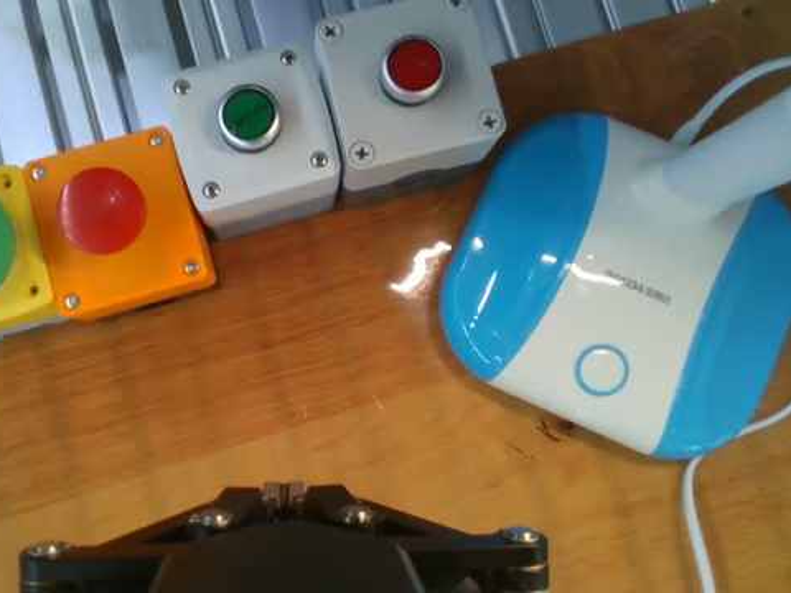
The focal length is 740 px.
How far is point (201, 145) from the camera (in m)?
0.35
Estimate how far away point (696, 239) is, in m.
0.38
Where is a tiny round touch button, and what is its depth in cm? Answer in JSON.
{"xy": [602, 369], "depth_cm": 37.5}
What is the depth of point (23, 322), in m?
0.37
